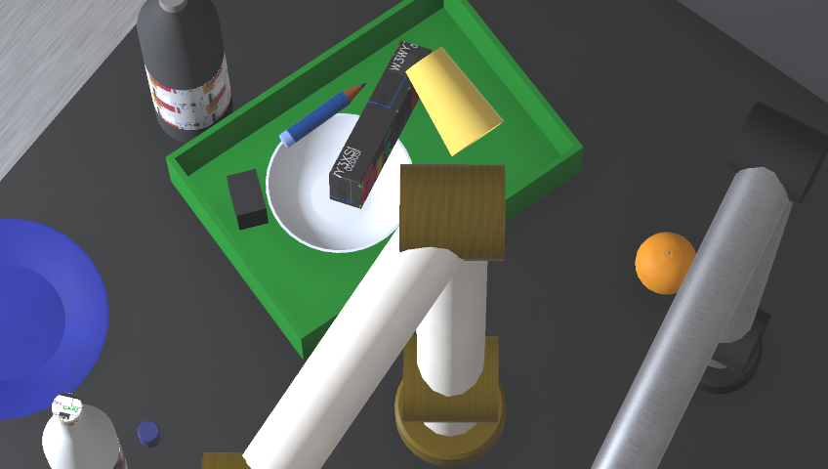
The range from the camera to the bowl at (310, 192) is 349 centimetres.
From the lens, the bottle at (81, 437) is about 315 centimetres away.
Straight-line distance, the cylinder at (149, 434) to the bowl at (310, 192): 33 centimetres.
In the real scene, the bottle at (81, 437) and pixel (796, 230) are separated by 86 centimetres, point to point.
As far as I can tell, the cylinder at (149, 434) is 338 centimetres from the camera.
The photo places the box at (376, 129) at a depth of 341 centimetres.
